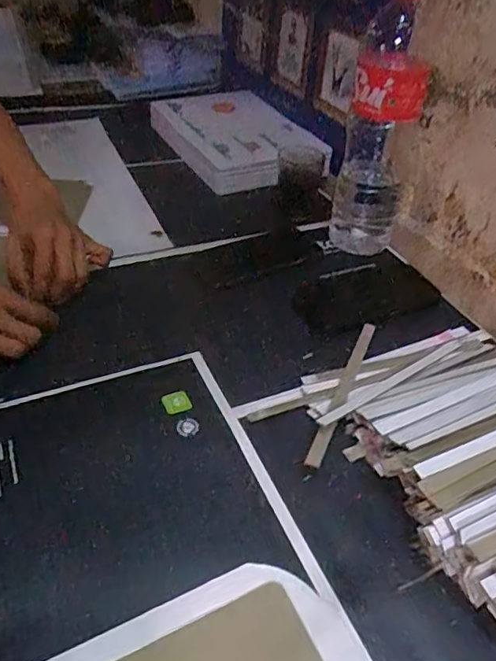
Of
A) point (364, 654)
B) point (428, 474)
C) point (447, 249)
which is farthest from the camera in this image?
point (447, 249)

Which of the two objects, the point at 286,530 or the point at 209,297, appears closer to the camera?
the point at 286,530

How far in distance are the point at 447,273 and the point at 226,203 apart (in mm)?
370

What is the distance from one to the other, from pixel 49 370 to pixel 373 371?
1.099 ft

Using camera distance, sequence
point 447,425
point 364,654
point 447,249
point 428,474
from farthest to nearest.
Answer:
point 447,249
point 447,425
point 428,474
point 364,654

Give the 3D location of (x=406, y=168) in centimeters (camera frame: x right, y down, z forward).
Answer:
(21.9, -22.3, 72.7)

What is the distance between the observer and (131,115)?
3.550ft

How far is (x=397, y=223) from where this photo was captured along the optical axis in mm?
790

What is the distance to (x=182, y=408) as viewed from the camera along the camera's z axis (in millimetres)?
506

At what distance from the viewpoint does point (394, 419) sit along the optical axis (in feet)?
1.501

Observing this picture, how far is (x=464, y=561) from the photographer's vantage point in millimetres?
368

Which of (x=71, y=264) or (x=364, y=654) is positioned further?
(x=71, y=264)

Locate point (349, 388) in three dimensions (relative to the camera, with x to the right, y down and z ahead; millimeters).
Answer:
(100, 57, 521)

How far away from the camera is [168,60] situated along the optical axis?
977mm

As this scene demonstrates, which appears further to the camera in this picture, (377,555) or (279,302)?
(279,302)

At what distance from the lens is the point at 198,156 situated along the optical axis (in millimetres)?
1006

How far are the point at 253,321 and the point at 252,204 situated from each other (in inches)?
9.35

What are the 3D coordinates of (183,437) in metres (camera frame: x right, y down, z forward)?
(-0.059, 0.098, 0.489)

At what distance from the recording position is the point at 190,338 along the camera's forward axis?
73.0 cm

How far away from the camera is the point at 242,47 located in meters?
1.014

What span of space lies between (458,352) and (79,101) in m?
0.849

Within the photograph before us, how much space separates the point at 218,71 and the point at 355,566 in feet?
3.206

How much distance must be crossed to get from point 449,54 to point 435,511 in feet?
1.810
